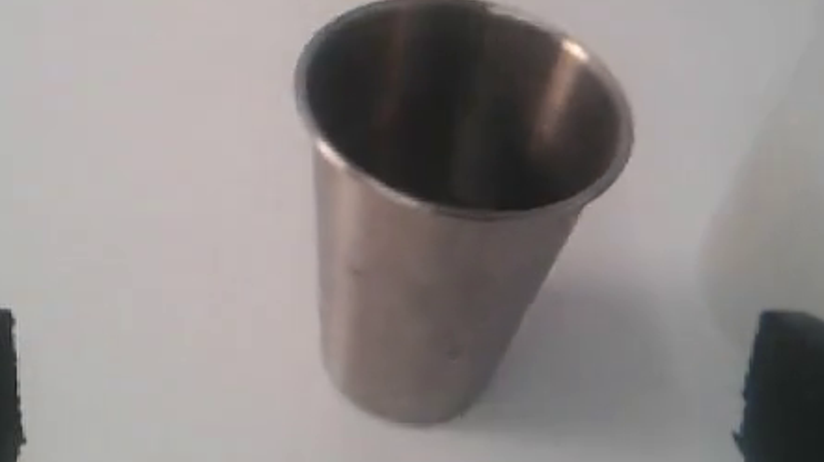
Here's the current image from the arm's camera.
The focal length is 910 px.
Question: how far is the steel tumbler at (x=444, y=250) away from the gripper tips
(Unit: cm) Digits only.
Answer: 9.6

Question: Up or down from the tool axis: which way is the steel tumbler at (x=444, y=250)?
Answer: down

